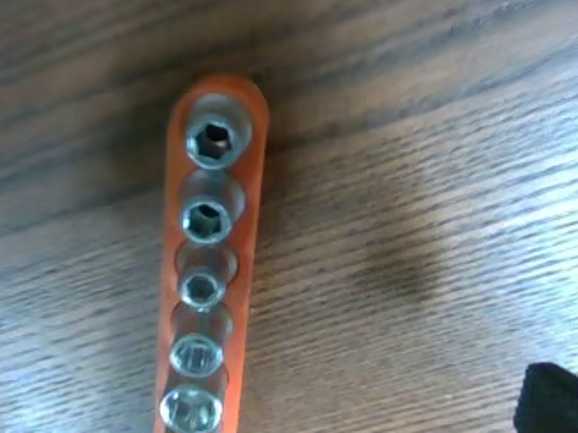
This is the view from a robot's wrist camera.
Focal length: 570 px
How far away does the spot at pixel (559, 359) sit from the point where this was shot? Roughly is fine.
about 13 cm
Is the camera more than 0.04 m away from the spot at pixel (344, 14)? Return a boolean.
true
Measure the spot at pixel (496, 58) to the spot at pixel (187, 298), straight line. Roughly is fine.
about 7 cm
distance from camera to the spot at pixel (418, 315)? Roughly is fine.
about 12 cm
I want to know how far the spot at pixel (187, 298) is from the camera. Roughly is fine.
about 10 cm
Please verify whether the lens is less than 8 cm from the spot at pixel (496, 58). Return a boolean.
false
